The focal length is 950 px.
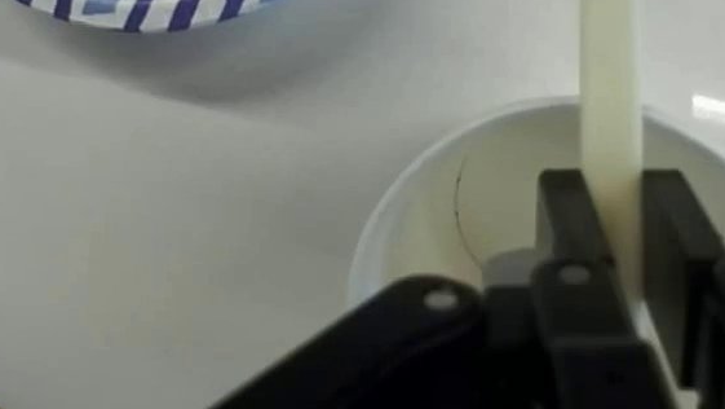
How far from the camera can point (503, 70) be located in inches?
11.17

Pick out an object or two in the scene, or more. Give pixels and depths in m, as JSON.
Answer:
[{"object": "spoon", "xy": [610, 18], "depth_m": 0.162}]

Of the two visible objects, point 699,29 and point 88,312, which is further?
point 88,312

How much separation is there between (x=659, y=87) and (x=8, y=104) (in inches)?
8.01

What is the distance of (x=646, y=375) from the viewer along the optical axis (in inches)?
3.87

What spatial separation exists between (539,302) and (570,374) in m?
0.024

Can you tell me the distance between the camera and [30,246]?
0.319 meters

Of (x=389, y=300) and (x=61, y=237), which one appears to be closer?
(x=389, y=300)

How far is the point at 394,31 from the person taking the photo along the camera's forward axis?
0.937ft

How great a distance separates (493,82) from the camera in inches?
11.22

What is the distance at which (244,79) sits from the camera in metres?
0.296

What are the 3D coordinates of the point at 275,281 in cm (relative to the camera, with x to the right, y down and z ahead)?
(-2.7, 2.4, 30.9)

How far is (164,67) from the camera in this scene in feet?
0.981

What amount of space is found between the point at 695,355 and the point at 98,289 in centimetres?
22.6

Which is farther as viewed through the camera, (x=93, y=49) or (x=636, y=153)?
(x=93, y=49)

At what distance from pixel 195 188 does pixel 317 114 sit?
46 millimetres

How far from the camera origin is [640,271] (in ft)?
0.534

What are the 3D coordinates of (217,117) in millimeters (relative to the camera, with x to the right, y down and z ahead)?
(-45, -28, 300)
